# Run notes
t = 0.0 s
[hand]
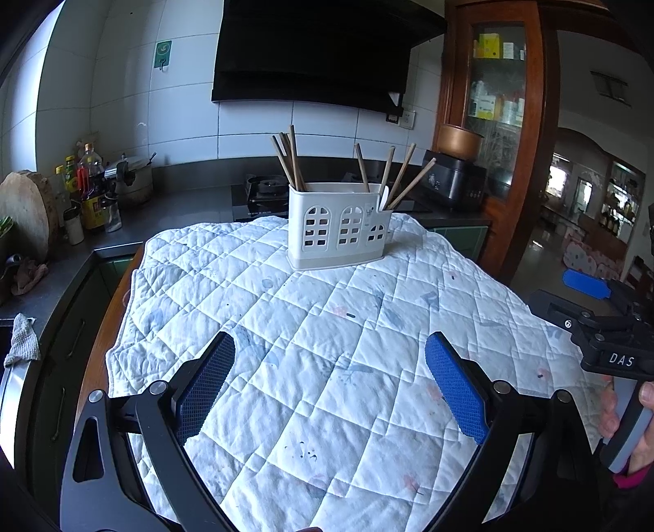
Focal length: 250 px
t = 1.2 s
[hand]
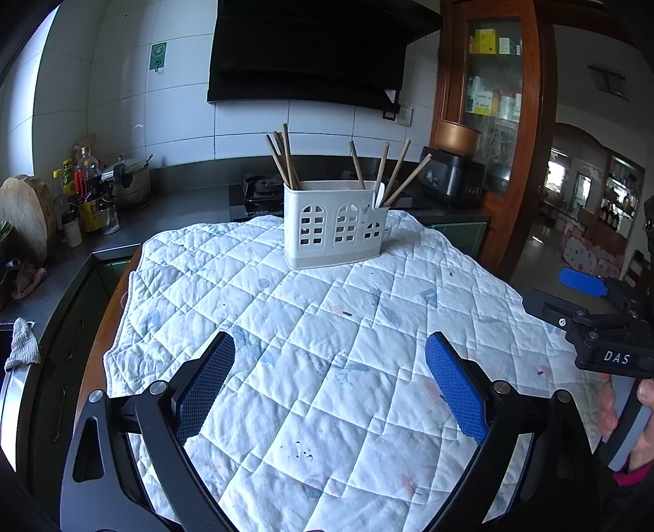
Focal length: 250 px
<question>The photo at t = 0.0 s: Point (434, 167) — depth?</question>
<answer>1.020 metres</answer>
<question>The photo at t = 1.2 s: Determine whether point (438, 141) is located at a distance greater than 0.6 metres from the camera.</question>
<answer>yes</answer>
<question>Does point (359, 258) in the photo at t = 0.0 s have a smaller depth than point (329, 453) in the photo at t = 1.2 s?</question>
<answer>no</answer>
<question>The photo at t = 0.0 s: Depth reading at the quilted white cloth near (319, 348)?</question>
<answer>0.301 metres</answer>
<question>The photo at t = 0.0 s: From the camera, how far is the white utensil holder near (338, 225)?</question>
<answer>0.428 metres</answer>
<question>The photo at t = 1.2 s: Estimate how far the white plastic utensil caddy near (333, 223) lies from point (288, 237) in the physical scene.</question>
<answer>0.081 metres</answer>
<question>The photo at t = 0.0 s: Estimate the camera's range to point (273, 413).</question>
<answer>0.218 metres</answer>
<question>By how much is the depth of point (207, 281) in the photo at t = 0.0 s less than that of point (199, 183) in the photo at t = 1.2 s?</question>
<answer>0.571 metres</answer>
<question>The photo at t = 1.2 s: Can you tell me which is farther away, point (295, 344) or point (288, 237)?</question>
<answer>point (288, 237)</answer>
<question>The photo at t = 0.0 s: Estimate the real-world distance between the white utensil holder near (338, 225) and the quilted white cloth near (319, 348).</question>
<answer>0.214 metres</answer>
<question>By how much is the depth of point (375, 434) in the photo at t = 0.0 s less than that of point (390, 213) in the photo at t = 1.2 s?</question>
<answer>0.538 metres</answer>
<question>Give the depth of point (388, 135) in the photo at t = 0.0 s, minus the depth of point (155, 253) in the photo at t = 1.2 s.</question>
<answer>0.746 metres</answer>
